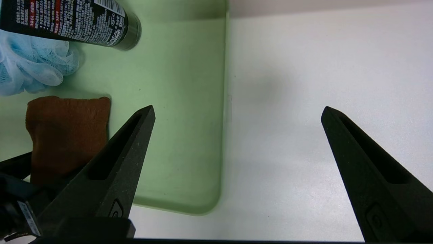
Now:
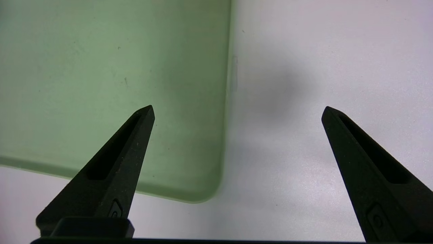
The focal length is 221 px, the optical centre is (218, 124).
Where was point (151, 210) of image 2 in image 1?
[162, 223]
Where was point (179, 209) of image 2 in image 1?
[186, 222]
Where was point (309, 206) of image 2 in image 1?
[295, 215]
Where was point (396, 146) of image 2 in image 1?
hidden
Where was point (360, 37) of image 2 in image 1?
[323, 78]
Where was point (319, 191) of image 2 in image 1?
[302, 201]
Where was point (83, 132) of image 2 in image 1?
hidden
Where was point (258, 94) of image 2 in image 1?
[248, 122]
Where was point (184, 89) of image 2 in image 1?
[189, 120]
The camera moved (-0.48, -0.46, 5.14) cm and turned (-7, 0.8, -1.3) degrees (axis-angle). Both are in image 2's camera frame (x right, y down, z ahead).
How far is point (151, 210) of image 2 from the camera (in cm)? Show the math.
Same point in image 1: (162, 223)
Lens distortion: small
With the camera's turn undone = (162, 223) rotated by (7, -0.8, 1.3) degrees = (159, 191)
Shift in y = 191 - 210 = -19 px
Pixels from centre = 191 - 124 = 67 px
Depth = (focal length * move down - pixels from centre * move ahead) / shift = (221 * (-0.46) - 67 * 5.14) / (-19) = (-101.66 - 344.38) / (-19) = -446.04 / (-19) = 23.5 cm
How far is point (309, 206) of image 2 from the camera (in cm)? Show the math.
Same point in image 1: (295, 215)
Lens distortion: small
With the camera's turn undone = (295, 215) rotated by (7, -0.8, 1.3) degrees = (287, 186)
Shift in x = 287 - 309 = -22 px
Pixels from centre = 287 - 218 = 69 px
Depth = (focal length * move right - pixels from centre * move ahead) / shift = (221 * (-0.48) - 69 * 5.14) / (-22) = (-106.08 - 354.66) / (-22) = -460.74 / (-22) = 20.9 cm
